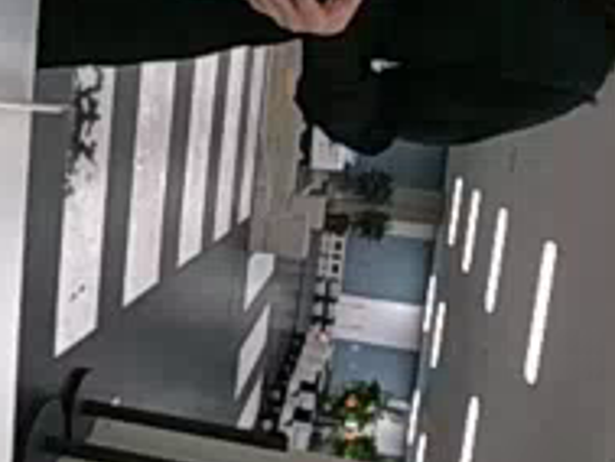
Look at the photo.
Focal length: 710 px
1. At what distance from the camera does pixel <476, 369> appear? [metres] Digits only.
9.1
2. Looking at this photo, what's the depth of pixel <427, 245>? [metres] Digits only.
15.4
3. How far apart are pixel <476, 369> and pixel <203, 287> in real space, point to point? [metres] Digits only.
5.0
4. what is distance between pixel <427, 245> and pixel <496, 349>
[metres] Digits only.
7.2
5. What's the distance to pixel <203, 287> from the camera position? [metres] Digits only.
5.1
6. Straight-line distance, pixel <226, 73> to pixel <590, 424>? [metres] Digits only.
3.4
